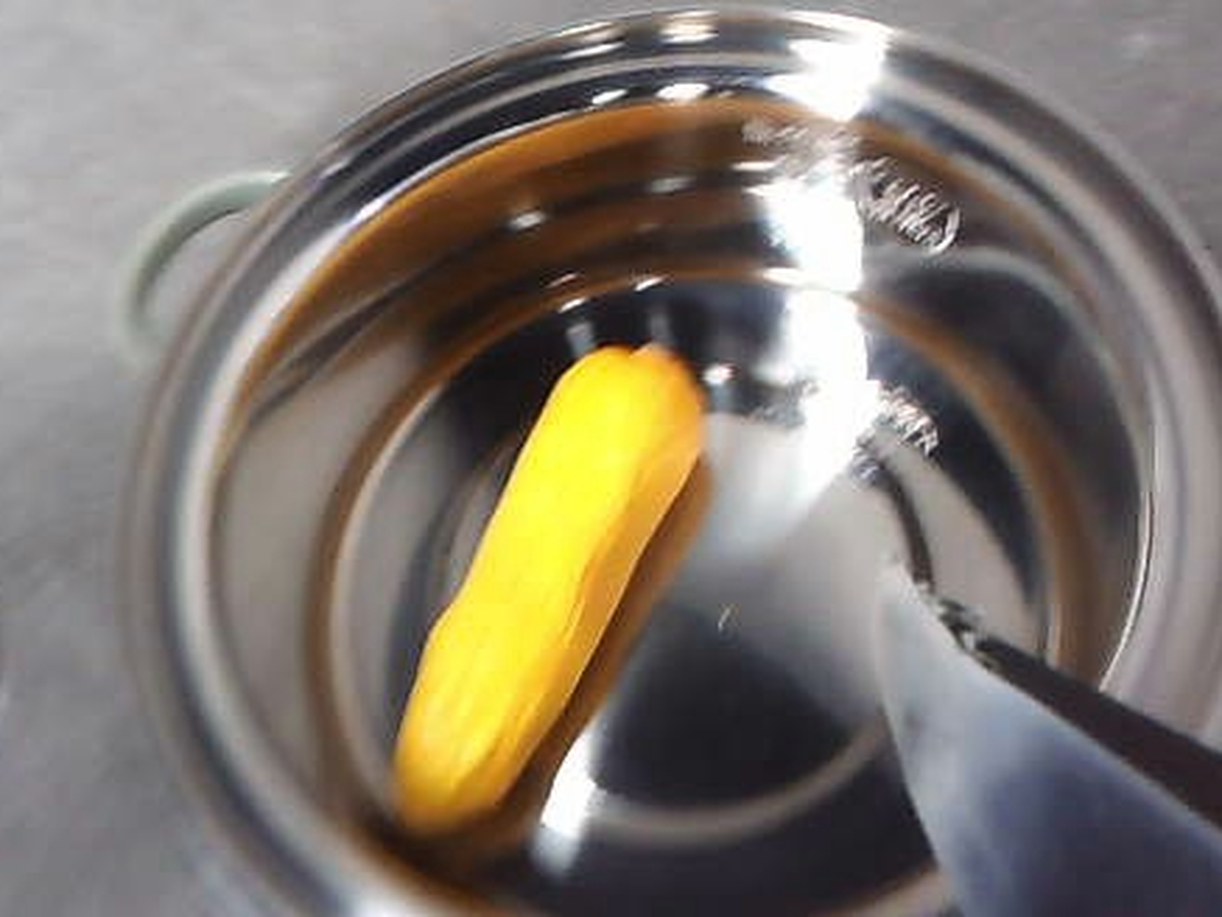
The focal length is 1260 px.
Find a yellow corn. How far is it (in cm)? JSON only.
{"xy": [543, 580], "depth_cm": 30.6}
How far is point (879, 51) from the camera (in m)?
0.288
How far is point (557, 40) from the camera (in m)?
0.324
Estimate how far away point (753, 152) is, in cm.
32.1
